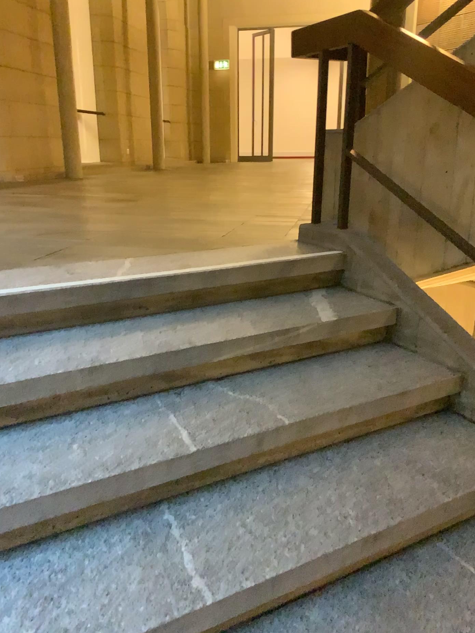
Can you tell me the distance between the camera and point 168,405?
1.63 metres

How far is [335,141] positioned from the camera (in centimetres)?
257

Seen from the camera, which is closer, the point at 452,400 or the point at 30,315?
the point at 30,315

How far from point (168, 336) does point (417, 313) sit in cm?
94

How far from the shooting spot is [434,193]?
6.91 feet

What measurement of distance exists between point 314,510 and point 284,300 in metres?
0.93

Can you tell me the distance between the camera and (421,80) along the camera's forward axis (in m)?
1.84

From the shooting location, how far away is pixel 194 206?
145 inches

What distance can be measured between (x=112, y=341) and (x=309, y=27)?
5.12 ft

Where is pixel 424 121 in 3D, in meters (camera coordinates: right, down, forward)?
(0.72, -0.75, 2.09)

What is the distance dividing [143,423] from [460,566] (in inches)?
36.5

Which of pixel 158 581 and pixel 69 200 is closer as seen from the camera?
pixel 158 581

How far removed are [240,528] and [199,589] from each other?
21cm

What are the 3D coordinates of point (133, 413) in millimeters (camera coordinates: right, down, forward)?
(-304, 281, 1587)

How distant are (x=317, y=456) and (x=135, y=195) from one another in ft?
9.90

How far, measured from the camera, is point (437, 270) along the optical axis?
7.06 ft

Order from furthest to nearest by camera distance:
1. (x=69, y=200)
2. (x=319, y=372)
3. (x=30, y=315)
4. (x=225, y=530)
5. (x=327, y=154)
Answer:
(x=69, y=200), (x=327, y=154), (x=319, y=372), (x=30, y=315), (x=225, y=530)

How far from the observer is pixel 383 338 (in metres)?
2.15

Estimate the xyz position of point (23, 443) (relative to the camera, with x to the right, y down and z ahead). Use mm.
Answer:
(-559, 332, 1423)

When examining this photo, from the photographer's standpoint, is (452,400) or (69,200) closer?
(452,400)

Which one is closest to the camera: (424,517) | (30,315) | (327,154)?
(424,517)

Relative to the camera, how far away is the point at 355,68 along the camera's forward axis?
2.29m

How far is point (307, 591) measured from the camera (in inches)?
52.6
